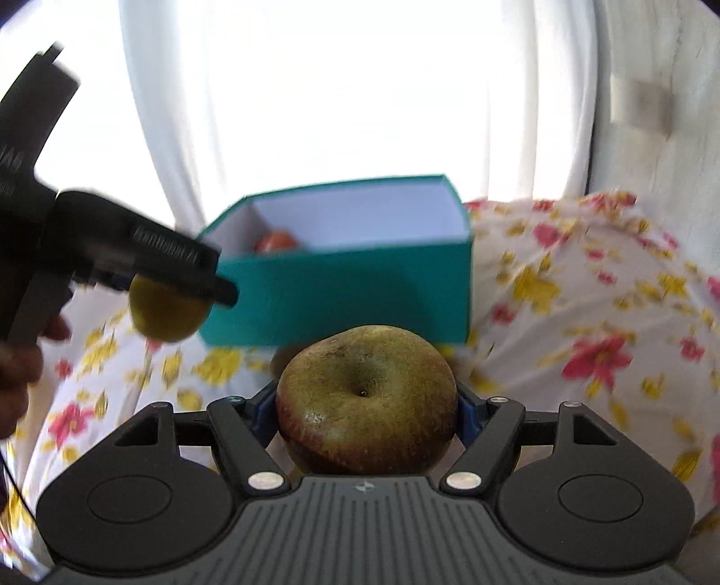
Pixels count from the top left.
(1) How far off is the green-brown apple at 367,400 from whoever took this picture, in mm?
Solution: Approximately 98 millimeters.
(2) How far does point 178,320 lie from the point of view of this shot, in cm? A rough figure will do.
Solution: Approximately 19 centimeters.
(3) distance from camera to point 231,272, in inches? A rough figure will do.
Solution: Approximately 11 inches.
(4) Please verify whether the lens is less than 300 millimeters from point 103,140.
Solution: No.
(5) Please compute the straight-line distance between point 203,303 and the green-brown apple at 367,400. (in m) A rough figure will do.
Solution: Approximately 0.14 meters.
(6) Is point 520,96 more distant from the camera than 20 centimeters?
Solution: Yes.
